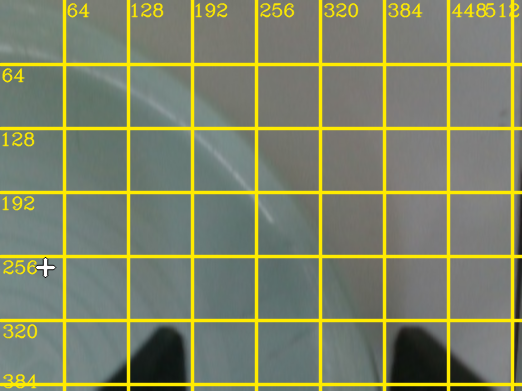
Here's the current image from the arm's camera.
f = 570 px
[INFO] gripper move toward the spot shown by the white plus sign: 66 mm left, 2 mm up, 43 mm forward
